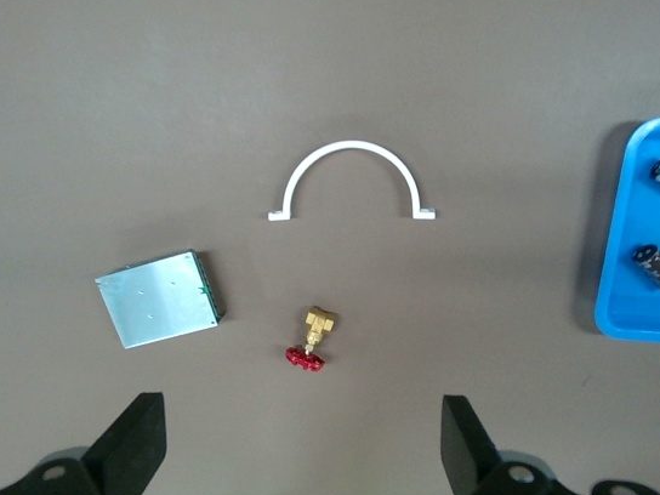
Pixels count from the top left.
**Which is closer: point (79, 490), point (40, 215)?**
Point (79, 490)

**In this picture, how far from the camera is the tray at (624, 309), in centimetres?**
58.9 cm

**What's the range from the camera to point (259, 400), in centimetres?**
65.2 cm

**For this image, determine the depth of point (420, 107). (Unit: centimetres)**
54.7 cm

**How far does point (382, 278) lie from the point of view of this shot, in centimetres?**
60.0 cm

